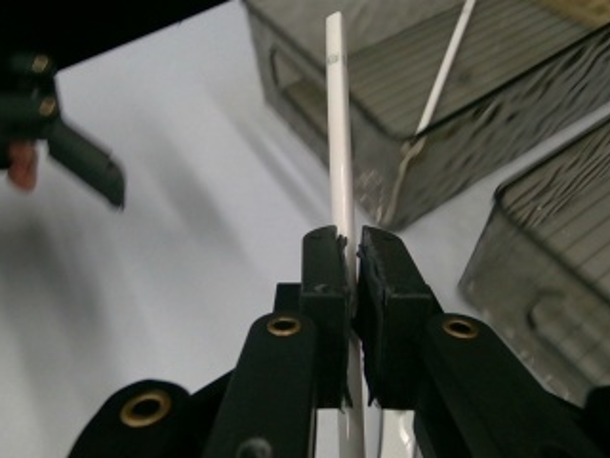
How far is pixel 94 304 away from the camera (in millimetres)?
231

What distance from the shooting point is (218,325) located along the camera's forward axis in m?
0.22

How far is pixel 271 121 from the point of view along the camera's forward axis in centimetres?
29.7

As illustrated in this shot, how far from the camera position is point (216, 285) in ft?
0.75

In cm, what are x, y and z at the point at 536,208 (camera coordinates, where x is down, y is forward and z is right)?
(-1.0, 20.0, 11.2)

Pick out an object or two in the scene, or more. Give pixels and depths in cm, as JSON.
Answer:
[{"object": "thin white plastic chopstick", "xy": [340, 134], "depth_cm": 11.9}]

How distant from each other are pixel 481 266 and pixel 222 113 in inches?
8.39

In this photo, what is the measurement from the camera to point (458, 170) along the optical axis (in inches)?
8.65

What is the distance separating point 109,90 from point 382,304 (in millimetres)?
337

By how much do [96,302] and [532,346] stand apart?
0.726 ft

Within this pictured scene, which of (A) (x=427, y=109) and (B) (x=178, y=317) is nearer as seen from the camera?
(B) (x=178, y=317)

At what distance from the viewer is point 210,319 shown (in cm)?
21.9

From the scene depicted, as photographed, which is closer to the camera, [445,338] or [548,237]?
[445,338]

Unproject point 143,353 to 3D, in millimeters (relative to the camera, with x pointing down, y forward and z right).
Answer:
(64, 212, -83)

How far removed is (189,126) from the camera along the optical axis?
11.90 inches

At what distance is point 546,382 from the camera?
181 millimetres

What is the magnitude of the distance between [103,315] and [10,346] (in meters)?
0.05

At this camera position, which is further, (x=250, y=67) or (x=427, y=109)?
(x=250, y=67)
